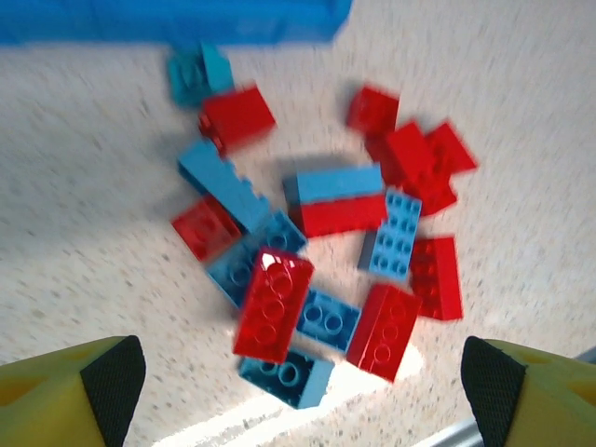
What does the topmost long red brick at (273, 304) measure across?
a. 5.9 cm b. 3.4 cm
b
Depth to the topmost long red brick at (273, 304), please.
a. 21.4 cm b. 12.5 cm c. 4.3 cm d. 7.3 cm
a
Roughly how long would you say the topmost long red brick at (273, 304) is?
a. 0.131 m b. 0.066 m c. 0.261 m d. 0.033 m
b
